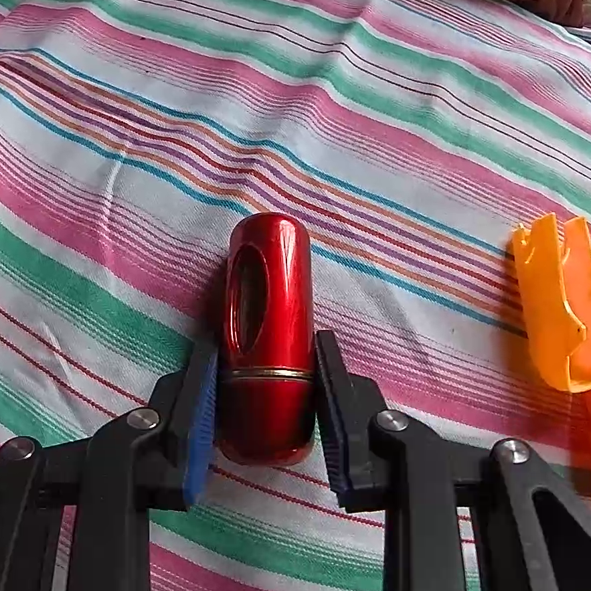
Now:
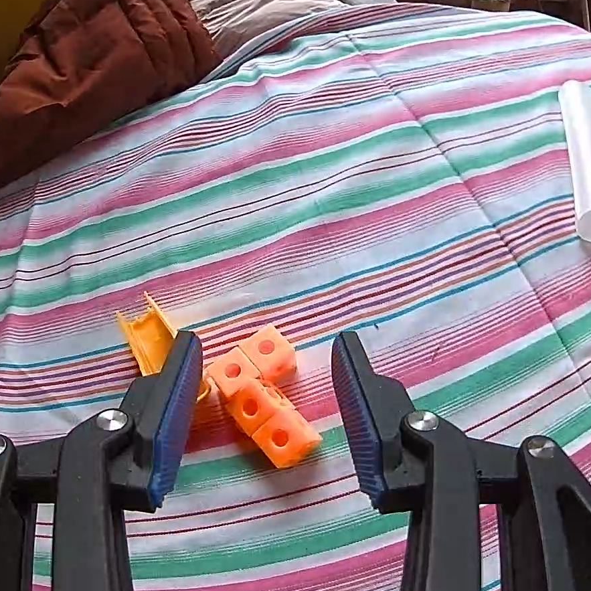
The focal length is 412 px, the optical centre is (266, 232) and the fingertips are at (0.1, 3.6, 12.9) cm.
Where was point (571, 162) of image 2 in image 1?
out of view
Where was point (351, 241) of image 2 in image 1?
out of view
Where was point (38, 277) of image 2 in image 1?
[373, 73]
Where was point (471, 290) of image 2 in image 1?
out of view
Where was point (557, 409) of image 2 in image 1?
out of view
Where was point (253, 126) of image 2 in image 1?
out of view
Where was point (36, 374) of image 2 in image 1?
[341, 199]
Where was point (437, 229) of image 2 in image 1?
out of view
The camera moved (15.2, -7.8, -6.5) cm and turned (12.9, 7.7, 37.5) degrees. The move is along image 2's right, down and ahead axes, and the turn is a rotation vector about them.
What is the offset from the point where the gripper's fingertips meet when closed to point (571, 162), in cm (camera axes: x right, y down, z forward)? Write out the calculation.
Same point in image 1: out of view, so can't triangulate
Depth by eye ≈ 22.4 cm
Right of the camera ≈ 21.1 cm
Down from the camera ≈ -4.8 cm
From the fingertips = (right, down, depth) - fingertips = (21.1, -4.8, 22.4) - (0.1, 3.6, 12.9) = (21.0, -8.4, 9.5) cm
If I closed now, would that point be between the fingertips? no
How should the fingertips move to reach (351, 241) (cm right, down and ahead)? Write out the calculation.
Same point in image 1: out of view, so can't triangulate
Depth by eye ≈ 24.1 cm
Right of the camera = (x - centre x) × depth / focal length = (351 - 266) × 24.1 / 412 = 5.0 cm
Down from the camera = (y - centre y) × depth / focal length = (241 - 232) × 24.1 / 412 = 0.5 cm
From the fingertips = (right, down, depth) - fingertips = (5.0, 0.5, 24.1) - (0.1, 3.6, 12.9) = (4.9, -3.1, 11.2) cm
If I closed now, would that point be between the fingertips? no
